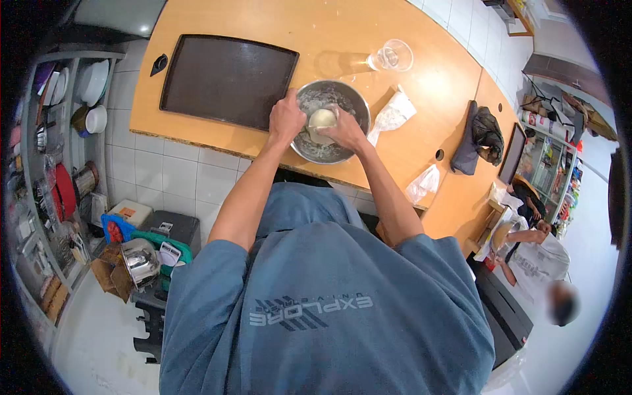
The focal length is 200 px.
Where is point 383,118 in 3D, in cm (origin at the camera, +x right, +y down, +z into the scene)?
(19.6, -23.6, 53.8)

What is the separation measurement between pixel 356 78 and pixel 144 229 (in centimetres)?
148.0

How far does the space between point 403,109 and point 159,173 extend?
1.526 meters

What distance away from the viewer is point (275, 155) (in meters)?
0.392

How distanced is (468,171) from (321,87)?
69.4 centimetres

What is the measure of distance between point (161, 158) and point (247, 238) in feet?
4.338

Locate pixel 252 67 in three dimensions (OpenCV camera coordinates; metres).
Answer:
(-0.169, -0.346, 0.433)

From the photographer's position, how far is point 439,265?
26.9 centimetres

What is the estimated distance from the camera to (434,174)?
670mm

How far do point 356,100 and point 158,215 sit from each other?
5.163 feet

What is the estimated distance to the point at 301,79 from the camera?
19.28 inches

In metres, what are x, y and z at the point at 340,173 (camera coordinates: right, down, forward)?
(0.079, -0.081, 0.642)

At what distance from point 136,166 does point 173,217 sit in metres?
0.517

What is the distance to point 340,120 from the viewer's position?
0.437m

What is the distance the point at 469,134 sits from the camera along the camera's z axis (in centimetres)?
63.0

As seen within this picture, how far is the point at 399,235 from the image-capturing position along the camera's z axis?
0.385 meters

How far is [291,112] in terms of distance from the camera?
422mm

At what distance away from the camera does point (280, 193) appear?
516mm
